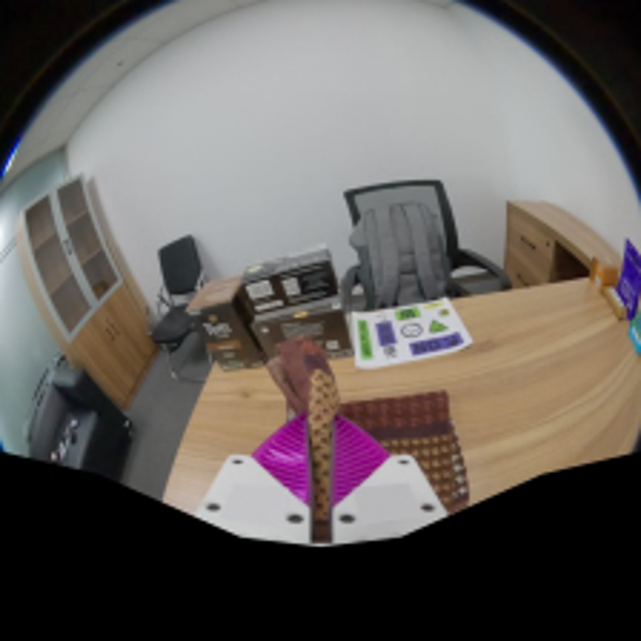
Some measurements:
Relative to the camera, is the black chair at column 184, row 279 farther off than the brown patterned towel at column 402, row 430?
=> yes
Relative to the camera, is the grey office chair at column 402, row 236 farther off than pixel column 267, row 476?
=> yes
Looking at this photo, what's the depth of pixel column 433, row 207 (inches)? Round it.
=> 33 in
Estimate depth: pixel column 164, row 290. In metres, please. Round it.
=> 1.73 m
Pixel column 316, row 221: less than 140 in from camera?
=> yes
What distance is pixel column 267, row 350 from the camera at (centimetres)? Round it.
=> 41 cm
